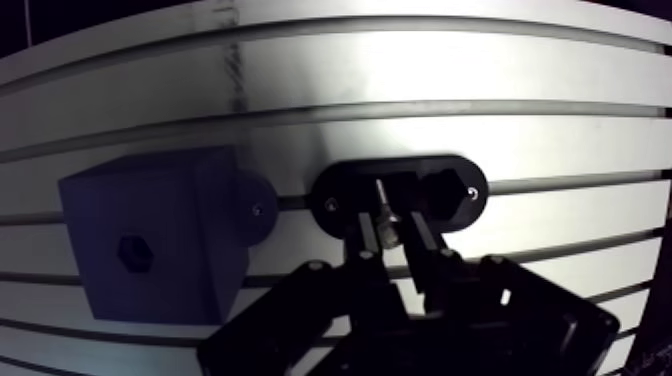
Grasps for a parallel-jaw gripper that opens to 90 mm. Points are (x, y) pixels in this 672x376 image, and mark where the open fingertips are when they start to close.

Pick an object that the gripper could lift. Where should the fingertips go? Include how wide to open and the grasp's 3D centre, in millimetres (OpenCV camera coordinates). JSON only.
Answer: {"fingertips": [[182, 141], [237, 302]], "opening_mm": 88, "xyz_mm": [-56, 18, 185]}

